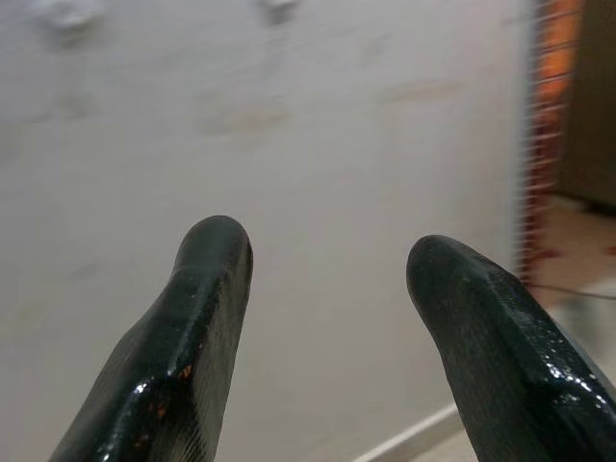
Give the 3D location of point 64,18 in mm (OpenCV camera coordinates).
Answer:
(-272, -234, 429)

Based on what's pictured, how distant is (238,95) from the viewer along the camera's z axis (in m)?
0.534

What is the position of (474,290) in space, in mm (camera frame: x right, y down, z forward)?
(31, 11, 74)

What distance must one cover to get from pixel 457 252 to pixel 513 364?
1.29 inches

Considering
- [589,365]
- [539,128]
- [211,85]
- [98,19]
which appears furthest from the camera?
[539,128]

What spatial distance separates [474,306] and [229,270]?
0.047 metres

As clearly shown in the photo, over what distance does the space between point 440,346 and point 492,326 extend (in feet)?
0.089

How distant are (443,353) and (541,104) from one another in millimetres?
920

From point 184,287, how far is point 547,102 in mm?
966

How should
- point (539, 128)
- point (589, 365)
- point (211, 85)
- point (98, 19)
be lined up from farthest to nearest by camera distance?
1. point (539, 128)
2. point (211, 85)
3. point (98, 19)
4. point (589, 365)

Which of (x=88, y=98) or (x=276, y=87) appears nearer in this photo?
(x=88, y=98)

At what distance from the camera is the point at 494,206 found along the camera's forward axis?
860mm

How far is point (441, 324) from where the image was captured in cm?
8.9

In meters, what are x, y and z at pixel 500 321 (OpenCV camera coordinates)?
(0.032, 0.015, 0.065)

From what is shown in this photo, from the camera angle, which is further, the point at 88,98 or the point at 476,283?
the point at 88,98

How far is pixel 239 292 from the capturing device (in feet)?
0.287

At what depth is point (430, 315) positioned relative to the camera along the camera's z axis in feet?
0.313

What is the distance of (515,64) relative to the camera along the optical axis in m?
0.822

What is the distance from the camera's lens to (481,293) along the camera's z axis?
7.2 cm

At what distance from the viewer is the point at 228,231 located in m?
0.094

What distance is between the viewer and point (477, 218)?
848 millimetres

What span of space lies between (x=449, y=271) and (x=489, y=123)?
84.1cm

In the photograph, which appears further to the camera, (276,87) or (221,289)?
(276,87)
